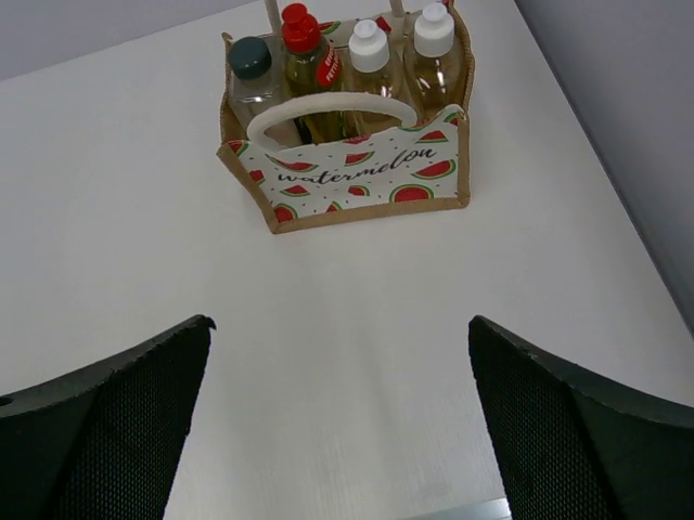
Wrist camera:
Along the camera's viewing axis, the red cap at 304,36 is 32 cm out.
Ignoring sideways offset, the dark grey cap at 252,63 is ahead of the fingertips along the tool axis by 27 cm.
The arm's lateral step to align the jaws with the dark grey cap at 252,63 is 7 cm to the left.
To be in line with the red cap at 304,36, the fingertips should slide 3 cm to the left.
